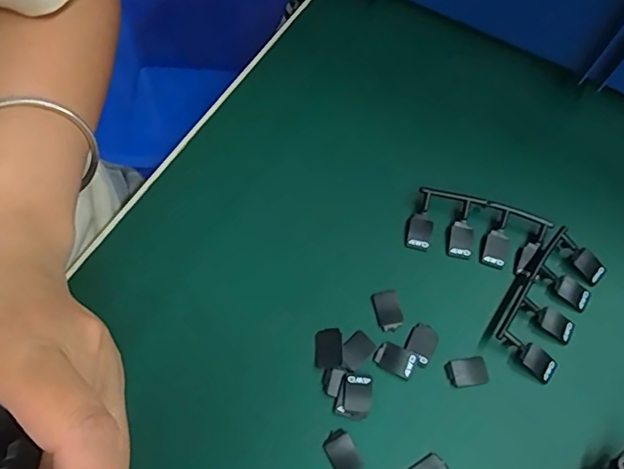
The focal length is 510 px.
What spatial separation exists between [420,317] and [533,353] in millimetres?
49

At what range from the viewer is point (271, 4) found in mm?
983

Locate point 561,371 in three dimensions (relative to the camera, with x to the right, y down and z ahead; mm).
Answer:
(105, 57, 216)

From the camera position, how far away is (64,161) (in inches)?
8.91

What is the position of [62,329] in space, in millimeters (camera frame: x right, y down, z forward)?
(-74, 28, 152)

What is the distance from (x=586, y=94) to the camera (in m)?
0.27

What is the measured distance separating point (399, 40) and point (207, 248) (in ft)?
0.56

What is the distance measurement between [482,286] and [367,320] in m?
0.06

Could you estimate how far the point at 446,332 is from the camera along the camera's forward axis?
0.22 metres

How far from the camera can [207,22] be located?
102.6 cm

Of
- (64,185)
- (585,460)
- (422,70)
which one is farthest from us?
(422,70)

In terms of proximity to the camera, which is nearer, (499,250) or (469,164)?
(499,250)

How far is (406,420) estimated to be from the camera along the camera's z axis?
205 mm

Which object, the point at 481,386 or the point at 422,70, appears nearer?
the point at 481,386

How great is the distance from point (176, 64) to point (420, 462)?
3.329 ft

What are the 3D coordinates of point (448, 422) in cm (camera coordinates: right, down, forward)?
(5.4, 7.5, 20.5)

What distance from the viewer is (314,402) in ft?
0.68

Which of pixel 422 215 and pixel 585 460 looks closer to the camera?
pixel 585 460

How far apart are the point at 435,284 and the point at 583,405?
0.251 feet

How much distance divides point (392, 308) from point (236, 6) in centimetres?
93.6

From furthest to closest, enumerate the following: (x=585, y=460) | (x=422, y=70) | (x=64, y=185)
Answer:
1. (x=422, y=70)
2. (x=64, y=185)
3. (x=585, y=460)

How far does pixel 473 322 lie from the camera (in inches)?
8.73

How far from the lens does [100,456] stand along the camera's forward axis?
0.416 feet
